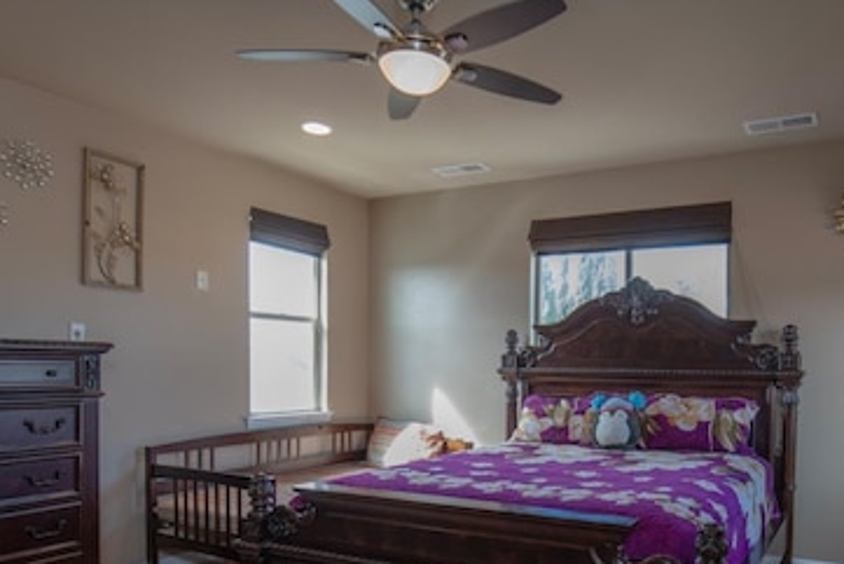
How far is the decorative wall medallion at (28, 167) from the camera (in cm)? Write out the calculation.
Endpoints: (0, 162), (54, 162)
Real size ≈ 29.5 cm
Size in the image = 54 - 0 = 54 px
Focal length ≈ 700 px
Depth = focal length × real size / size in the image = 700 × 29.5 / 54 = 382.4 cm
